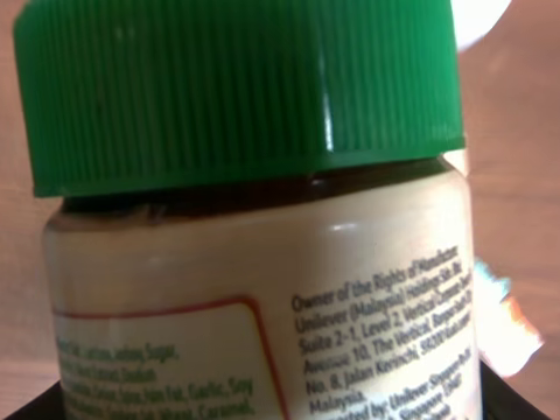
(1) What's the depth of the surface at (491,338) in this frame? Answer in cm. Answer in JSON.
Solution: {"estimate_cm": 42.3}
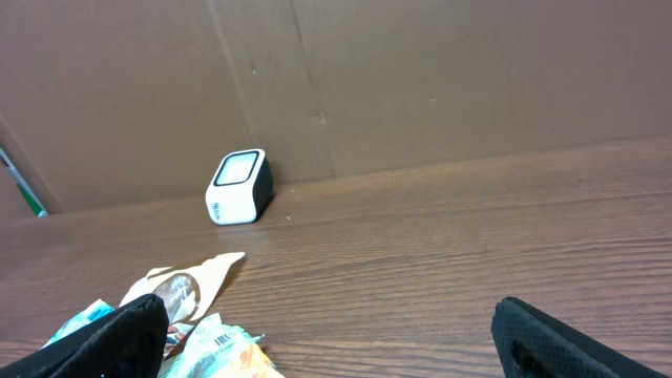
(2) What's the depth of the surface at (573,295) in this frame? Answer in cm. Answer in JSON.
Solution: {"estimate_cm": 29.8}
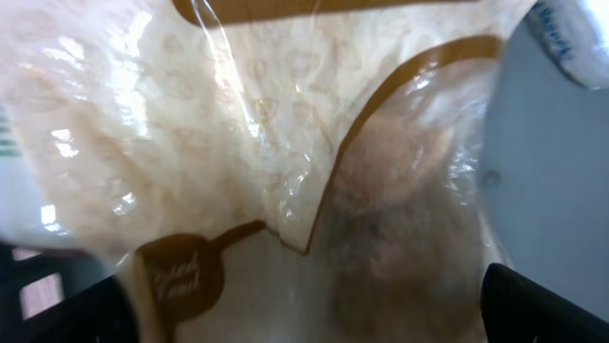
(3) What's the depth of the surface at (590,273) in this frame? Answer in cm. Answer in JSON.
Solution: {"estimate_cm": 13.5}
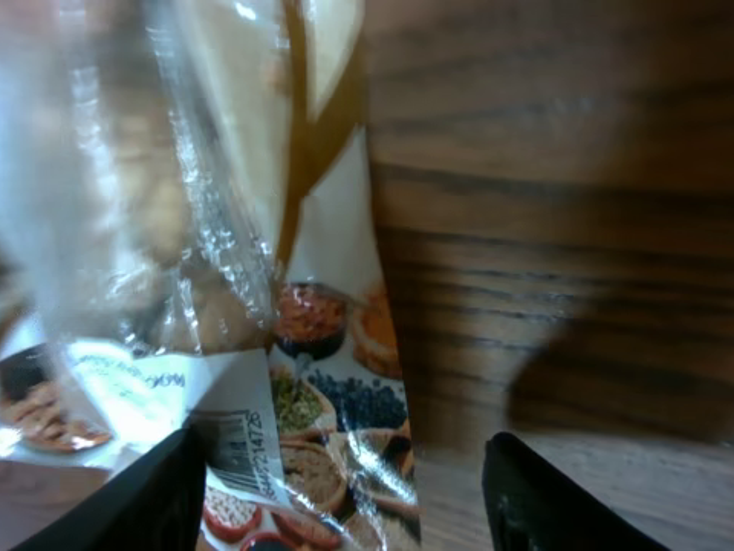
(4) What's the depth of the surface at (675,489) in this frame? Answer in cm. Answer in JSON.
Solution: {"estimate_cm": 9.3}
